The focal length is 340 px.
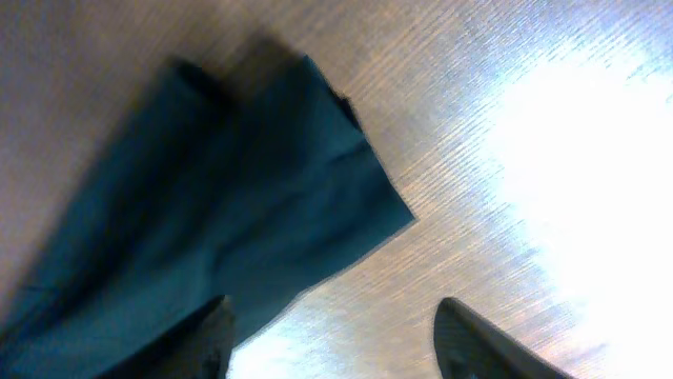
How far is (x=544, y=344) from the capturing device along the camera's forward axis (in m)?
0.210

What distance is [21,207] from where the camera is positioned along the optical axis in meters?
0.198

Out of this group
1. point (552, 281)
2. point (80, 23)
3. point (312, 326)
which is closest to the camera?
point (80, 23)

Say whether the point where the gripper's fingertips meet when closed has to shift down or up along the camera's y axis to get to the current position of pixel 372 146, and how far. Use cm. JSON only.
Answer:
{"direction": "up", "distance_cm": 5.5}

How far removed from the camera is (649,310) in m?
0.193

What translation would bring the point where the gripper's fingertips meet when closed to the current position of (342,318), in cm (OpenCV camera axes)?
(0.6, 4.6, 11.8)

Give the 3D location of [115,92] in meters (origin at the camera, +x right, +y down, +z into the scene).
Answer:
(-0.106, -0.047, 0.164)

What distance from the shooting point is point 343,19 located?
0.144 metres

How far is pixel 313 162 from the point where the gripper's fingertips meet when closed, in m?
0.088

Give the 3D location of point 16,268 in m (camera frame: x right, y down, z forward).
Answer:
(-0.204, 0.052, 0.217)

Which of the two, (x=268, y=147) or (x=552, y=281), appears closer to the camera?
(x=268, y=147)

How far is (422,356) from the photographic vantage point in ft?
0.727

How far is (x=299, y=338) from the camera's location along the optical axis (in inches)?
8.79

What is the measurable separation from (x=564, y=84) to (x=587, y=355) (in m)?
0.172

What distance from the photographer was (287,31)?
0.147 meters

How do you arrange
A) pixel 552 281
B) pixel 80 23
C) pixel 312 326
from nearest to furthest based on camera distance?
pixel 80 23 < pixel 552 281 < pixel 312 326

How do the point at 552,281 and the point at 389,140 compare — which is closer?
the point at 389,140

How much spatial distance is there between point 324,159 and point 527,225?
0.111m

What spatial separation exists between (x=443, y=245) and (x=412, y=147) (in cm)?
5.9

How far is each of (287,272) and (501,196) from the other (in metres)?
0.123

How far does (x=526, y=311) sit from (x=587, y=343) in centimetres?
4.8

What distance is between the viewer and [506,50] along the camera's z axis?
0.470 ft

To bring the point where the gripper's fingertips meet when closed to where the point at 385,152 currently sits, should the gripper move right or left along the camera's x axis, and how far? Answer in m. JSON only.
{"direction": "right", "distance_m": 0.025}

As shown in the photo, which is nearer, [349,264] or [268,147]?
[268,147]

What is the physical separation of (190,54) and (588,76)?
0.175m

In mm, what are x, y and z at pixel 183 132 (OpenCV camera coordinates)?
(-74, -28, 169)

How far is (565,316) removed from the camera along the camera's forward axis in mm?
199
